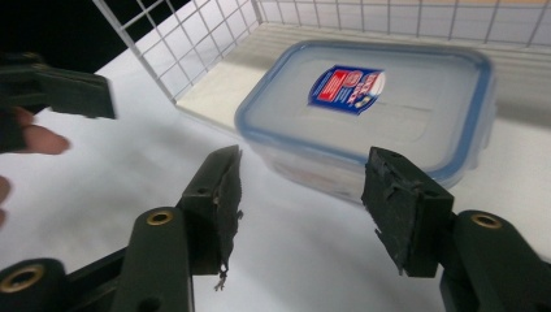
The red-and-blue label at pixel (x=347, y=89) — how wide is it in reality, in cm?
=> ~3.7 cm
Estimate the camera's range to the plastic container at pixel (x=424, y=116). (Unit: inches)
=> ~5.1 in
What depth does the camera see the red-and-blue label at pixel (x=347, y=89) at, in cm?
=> ~15.6 cm
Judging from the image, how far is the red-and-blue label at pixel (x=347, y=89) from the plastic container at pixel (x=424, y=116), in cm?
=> ~4.3 cm
